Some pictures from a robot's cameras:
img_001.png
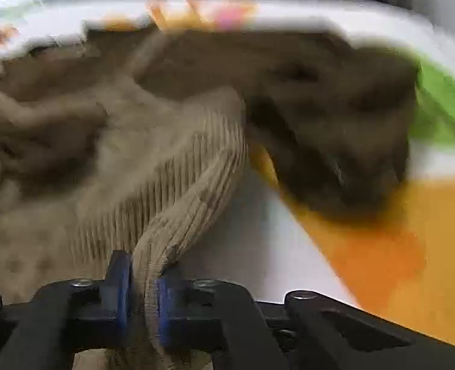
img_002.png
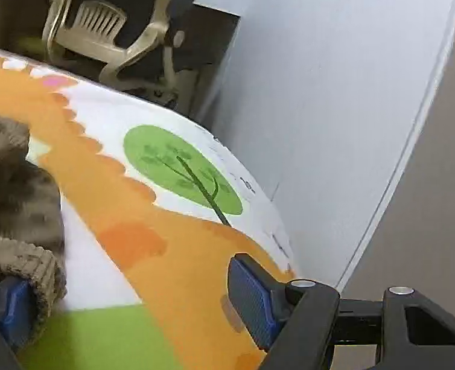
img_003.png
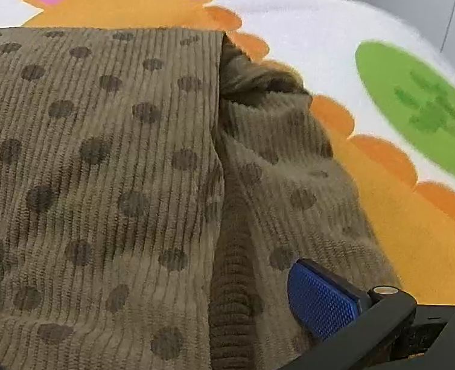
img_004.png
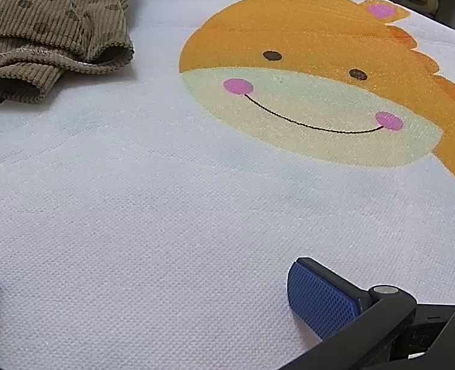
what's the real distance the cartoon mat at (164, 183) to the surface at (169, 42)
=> 14.1 cm
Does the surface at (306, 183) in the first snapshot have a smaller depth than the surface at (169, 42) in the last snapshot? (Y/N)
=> Y
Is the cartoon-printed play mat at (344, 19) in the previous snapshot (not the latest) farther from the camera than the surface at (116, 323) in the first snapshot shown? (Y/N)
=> Y
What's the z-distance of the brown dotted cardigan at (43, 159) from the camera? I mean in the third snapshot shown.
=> 14.4 cm
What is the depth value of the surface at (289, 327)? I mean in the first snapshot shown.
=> 8.7 cm
